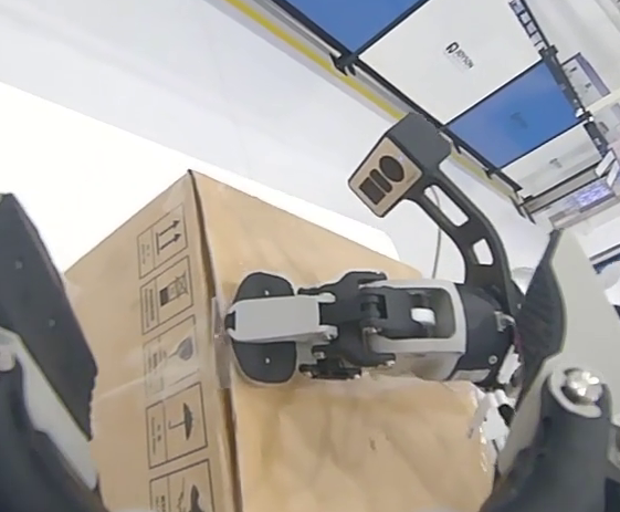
**What distance is point [549, 149] from the camera at? Round it.**
Approximately 5.8 m.

**From where this photo was taken, how far away is point [345, 458]? Round it.**
Approximately 0.3 m.

**If you measured straight from point [471, 366] to point [168, 131] with a ruler, what would you get? Round it.**
Approximately 1.6 m.

**Which object has the greater depth, point [166, 101] or point [580, 170]?**
Point [580, 170].

**Let me check the distance from point [483, 21] to point [580, 170]. Round it.**
Approximately 3.7 m.

**Okay, point [471, 366] versus point [483, 21]: which one's closer to the camera?**
Point [471, 366].

**Let me check the distance from point [345, 458] to point [166, 101]. Round it.**
Approximately 1.7 m.

**If I'm looking through this camera, how far away is point [168, 131]? Round it.**
Approximately 1.8 m.

